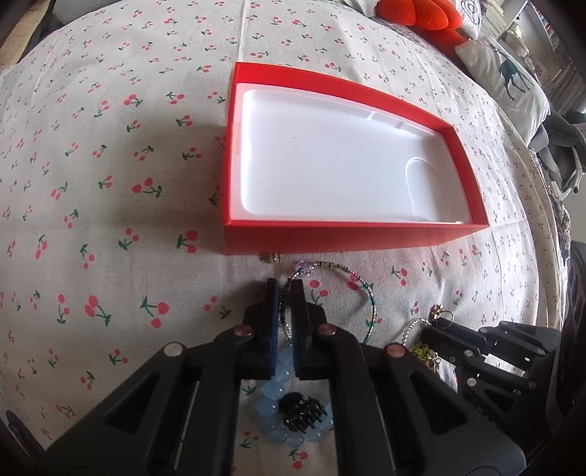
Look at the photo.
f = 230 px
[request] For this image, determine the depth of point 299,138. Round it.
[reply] 4 in
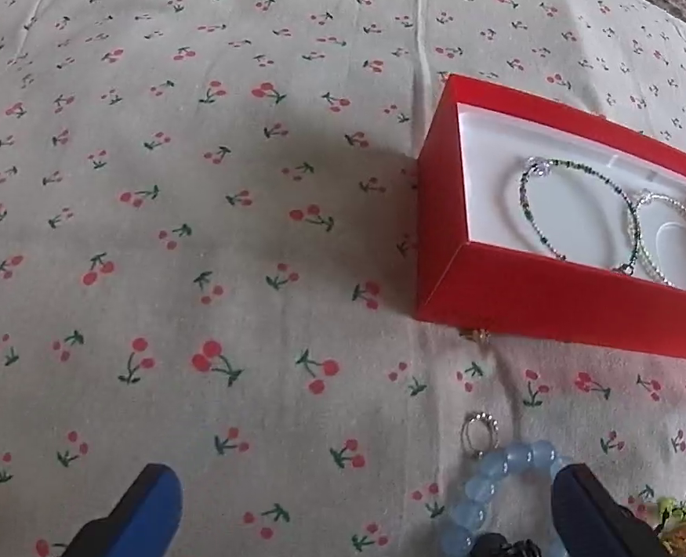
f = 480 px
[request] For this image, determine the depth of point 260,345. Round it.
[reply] 7 in
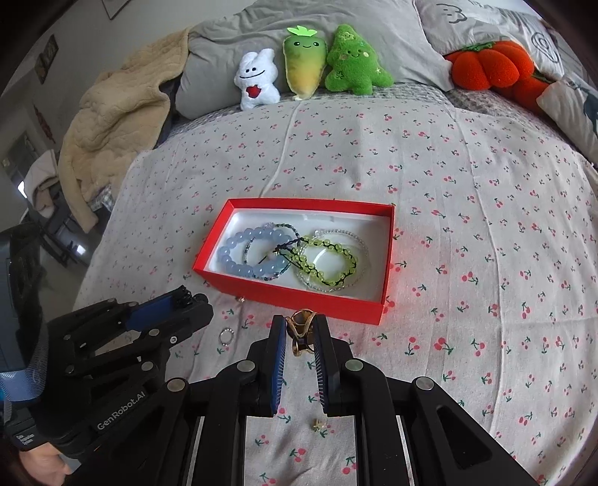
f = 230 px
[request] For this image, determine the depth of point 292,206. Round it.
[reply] 9 in
